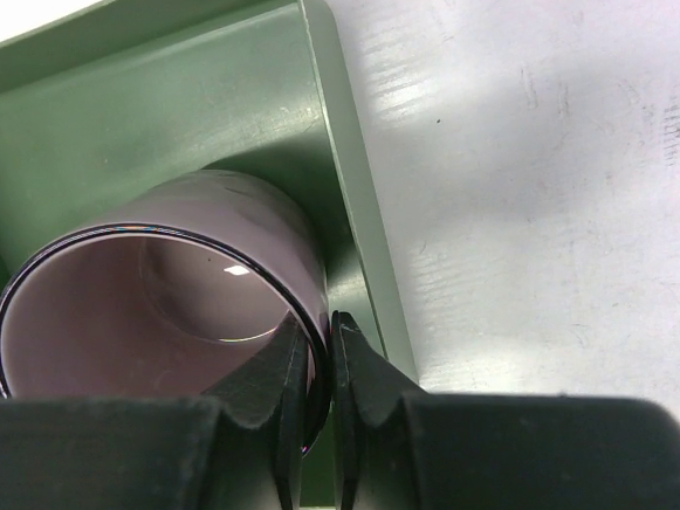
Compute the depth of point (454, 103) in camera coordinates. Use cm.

roughly 17 centimeters

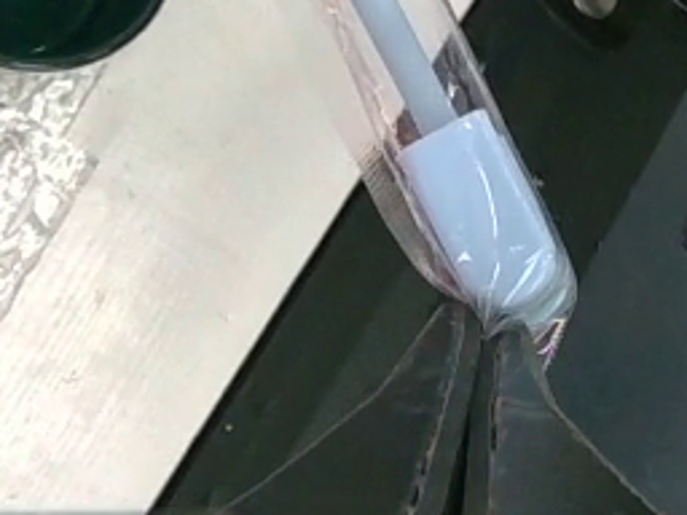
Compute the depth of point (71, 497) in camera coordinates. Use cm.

roughly 45 centimeters

